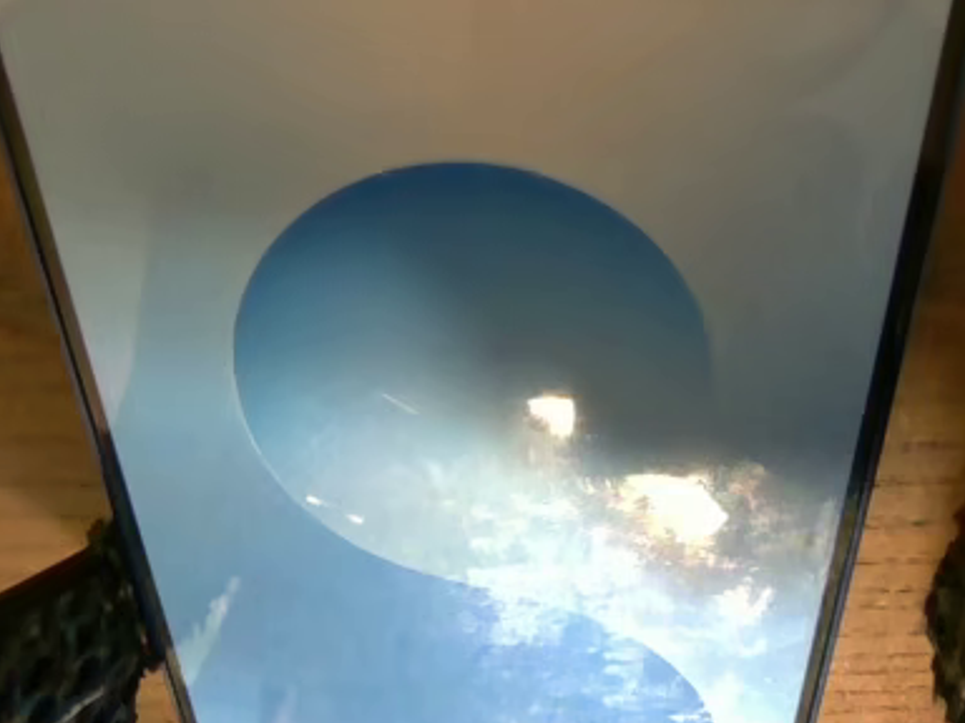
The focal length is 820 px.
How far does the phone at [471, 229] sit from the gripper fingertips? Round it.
It measures 5 cm.
